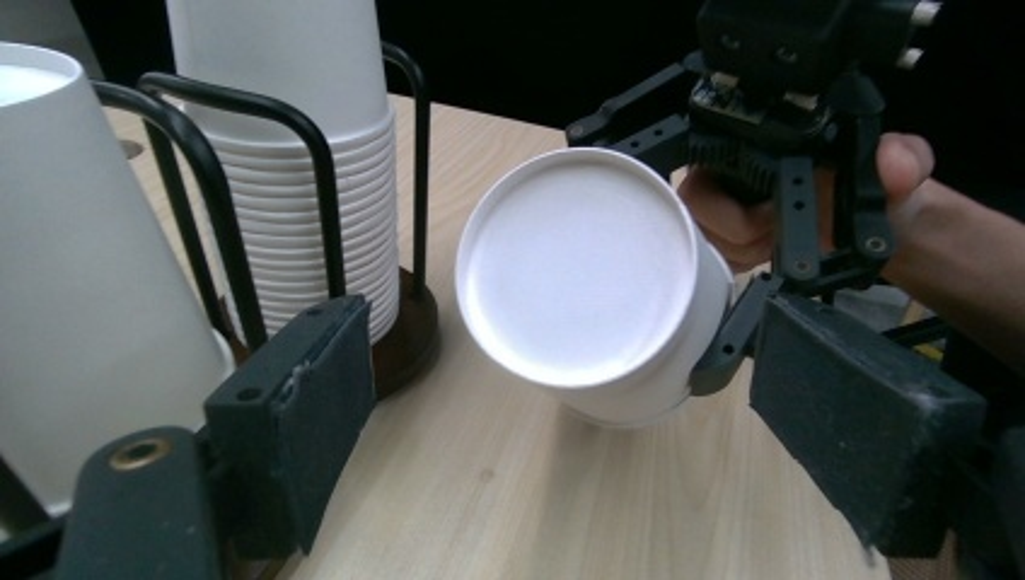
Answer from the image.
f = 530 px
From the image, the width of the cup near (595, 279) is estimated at 5 centimetres.
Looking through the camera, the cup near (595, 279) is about 11 centimetres away.
